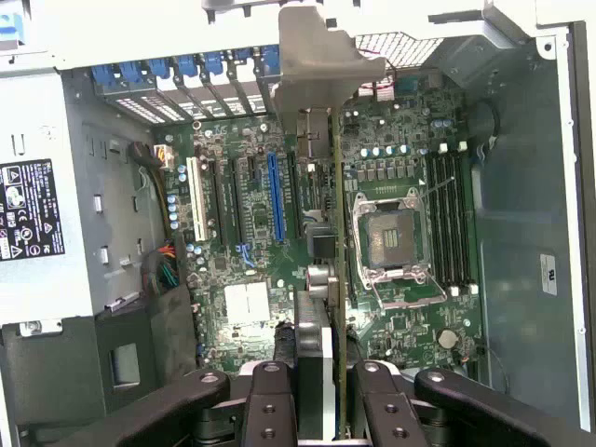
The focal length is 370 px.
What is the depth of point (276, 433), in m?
0.076
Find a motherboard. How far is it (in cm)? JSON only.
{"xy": [253, 207], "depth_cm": 39.1}
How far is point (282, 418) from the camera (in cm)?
8.1
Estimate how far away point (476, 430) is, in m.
0.090
